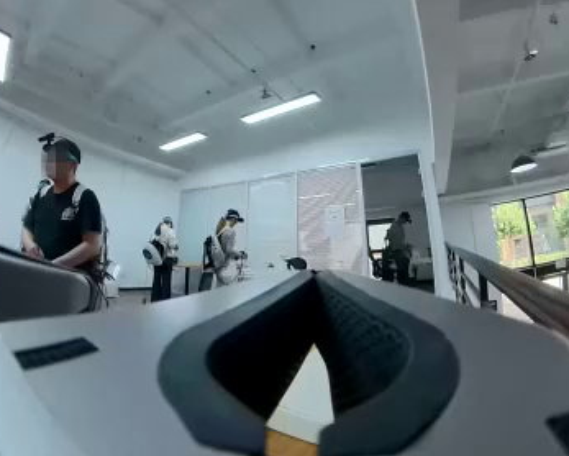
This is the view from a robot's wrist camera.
Depth to the point at (x=287, y=22), please. [feet] A rough figure will do.
Its depth is about 7 ft.

Depth to the point at (x=122, y=222), please. [feet] A rough figure will do.
Its depth is about 16 ft.

Depth to the point at (x=145, y=64), please. [feet] A rough figure will do.
Its depth is about 10 ft.

Depth to the point at (x=445, y=202), please. [feet] A rough figure will do.
Its depth is about 17 ft.

Depth to the point at (x=407, y=259), please. [feet] A rough figure will do.
Its depth is about 12 ft.

Depth to the point at (x=310, y=241), please. [feet] A rough figure will do.
Its depth is about 13 ft.

Give me the depth of the point at (x=309, y=166). [feet] A rough figure will do.
It's about 13 ft away.

What's the distance between the point at (x=309, y=166) and the point at (x=287, y=22) (feet)? A rough figure will do.
Straight line: 7 ft.

